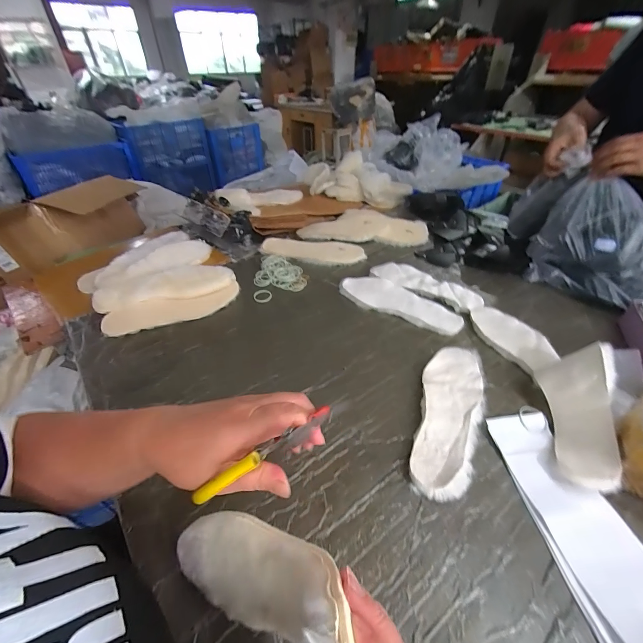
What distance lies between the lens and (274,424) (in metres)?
0.239

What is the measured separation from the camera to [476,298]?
0.701 m

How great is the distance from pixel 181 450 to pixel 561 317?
2.499 feet

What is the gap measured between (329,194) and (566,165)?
68.2 cm

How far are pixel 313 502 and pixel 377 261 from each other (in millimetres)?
614

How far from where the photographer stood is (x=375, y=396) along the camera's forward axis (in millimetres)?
523

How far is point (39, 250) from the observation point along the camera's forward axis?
3.300ft

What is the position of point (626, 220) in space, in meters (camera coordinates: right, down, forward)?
(0.634, -0.209, 0.655)

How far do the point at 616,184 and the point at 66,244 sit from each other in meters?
1.542

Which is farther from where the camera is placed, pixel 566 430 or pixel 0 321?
pixel 0 321

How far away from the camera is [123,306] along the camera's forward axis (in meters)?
0.635

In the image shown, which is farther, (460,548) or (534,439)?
(534,439)

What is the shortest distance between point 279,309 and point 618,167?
77.6cm

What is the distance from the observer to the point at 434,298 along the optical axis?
709 mm

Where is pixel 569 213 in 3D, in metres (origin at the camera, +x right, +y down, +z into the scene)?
(0.559, -0.243, 0.709)

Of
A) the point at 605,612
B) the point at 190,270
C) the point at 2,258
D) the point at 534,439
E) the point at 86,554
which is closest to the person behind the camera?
the point at 86,554

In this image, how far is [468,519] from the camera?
1.251 ft

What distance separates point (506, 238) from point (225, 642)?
975mm

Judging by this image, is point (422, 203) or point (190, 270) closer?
point (190, 270)

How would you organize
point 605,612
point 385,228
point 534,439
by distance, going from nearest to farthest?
point 605,612
point 534,439
point 385,228

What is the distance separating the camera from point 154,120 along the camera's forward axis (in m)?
2.140

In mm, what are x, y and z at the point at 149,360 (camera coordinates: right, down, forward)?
(-310, 70, 568)

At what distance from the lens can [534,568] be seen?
344 millimetres
